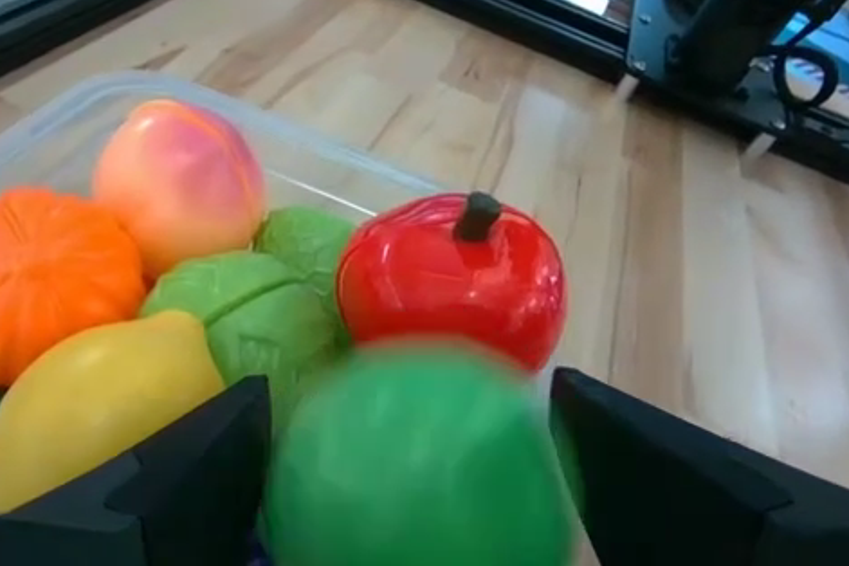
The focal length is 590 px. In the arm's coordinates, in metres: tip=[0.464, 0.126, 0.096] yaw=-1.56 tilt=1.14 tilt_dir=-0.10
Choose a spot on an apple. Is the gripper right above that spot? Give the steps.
Apple: pixel (453, 289)
Spot straight below the gripper: (407, 397)
Gap right in the image ≈ 0.011 m
Gap up in the image ≈ 0.027 m
Image right, in the arm's axes = (cos(yaw), sin(yaw)) = (cos(-1.56), sin(-1.56)) = (0.011, -1.000)
Image up, in the arm's axes = (-sin(yaw), cos(yaw)) = (1.000, 0.011)
Move = gap right · image right + gap up · image up = 0.011 · (0.011, -1.000) + 0.027 · (1.000, 0.011) = (0.027, -0.011) m
Goal = tip + move = (0.464, 0.126) + (0.027, -0.011) = (0.491, 0.115) m
Distance to move = √(0.027² + (-0.011)²) = 0.029 m
Lined up (within 0.02 m)? 0.029 ≥ 0.02, so no
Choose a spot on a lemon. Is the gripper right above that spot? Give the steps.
Lemon: pixel (105, 399)
Spot straight below the gripper: (407, 397)
Gap right in the image ≈ -0.053 m
Gap up in the image ≈ -0.003 m
Image right, in the arm's axes = (cos(yaw), sin(yaw)) = (cos(-1.56), sin(-1.56)) = (0.011, -1.000)
Image up, in the arm's axes = (-sin(yaw), cos(yaw)) = (1.000, 0.011)
Move = gap right · image right + gap up · image up = -0.053 · (0.011, -1.000) + (-0.003) · (1.000, 0.011) = (-0.004, 0.053) m
Goal = tip + move = (0.464, 0.126) + (-0.004, 0.053) = (0.460, 0.179) m
Distance to move = √((-0.004)² + 0.053²) = 0.053 m
Lined up (within 0.02 m)? 0.053 ≥ 0.02, so no
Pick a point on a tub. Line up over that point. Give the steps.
Tub: pixel (42, 119)
Spot straight below the gripper: (407, 397)
Gap right in the image ≈ -0.142 m
Gap up in the image ≈ 0.188 m
Image right, in the arm's axes = (cos(yaw), sin(yaw)) = (cos(-1.56), sin(-1.56)) = (0.011, -1.000)
Image up, in the arm's axes = (-sin(yaw), cos(yaw)) = (1.000, 0.011)
Move = gap right · image right + gap up · image up = -0.142 · (0.011, -1.000) + 0.188 · (1.000, 0.011) = (0.186, 0.144) m
Goal = tip + move = (0.464, 0.126) + (0.186, 0.144) = (0.650, 0.270) m
Distance to move = √(0.186² + 0.144²) = 0.235 m
Lined up before the move (within 0.02 m)? 0.235 ≥ 0.02, so no
